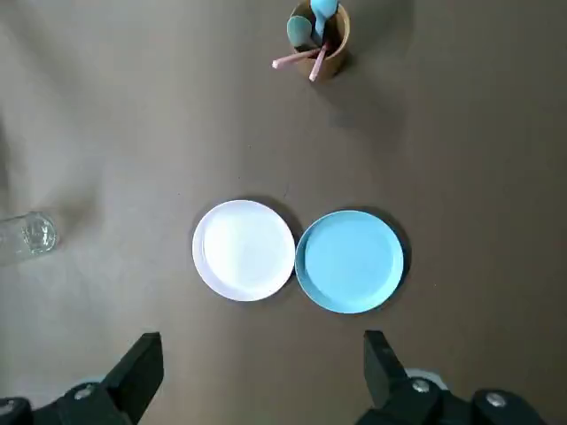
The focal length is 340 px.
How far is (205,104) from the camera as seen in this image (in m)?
0.583

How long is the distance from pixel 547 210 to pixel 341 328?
39.6 centimetres

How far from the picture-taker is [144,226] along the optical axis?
2.076 ft

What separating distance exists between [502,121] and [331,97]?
10.73 inches

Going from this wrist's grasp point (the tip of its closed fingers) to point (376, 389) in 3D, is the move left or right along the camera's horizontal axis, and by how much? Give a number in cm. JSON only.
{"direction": "right", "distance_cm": 4.1}

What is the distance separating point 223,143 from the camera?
59.1 centimetres

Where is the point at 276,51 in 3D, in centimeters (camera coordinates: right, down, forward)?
(-1.3, -26.4, 55.6)

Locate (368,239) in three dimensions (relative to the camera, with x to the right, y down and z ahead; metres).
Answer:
(0.145, 0.044, 0.589)

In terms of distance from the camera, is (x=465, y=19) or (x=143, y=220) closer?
(x=465, y=19)

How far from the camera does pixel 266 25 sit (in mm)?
551

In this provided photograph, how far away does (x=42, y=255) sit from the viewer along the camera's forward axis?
2.176 ft

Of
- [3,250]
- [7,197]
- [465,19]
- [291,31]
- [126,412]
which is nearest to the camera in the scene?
[126,412]

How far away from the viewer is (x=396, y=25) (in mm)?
531

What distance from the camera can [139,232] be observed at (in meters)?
0.637

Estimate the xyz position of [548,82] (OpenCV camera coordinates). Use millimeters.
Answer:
(405, -201, 522)

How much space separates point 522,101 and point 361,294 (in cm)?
40.3

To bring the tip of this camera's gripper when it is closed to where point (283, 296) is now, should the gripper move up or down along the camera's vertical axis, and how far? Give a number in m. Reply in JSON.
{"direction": "down", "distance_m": 0.096}

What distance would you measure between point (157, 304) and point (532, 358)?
68.8 centimetres

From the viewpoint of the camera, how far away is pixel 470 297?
1.940 feet

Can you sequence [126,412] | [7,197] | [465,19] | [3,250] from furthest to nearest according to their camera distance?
[7,197] → [3,250] → [465,19] → [126,412]

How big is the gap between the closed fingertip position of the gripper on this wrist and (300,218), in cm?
44.8

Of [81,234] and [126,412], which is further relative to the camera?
[81,234]

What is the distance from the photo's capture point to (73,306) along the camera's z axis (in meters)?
0.678

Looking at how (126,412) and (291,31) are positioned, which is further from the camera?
(291,31)

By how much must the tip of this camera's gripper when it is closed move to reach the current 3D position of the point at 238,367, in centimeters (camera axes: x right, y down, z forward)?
(-8.0, 24.2, 50.7)

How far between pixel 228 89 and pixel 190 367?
53.1 cm

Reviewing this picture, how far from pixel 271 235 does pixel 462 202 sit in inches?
12.83
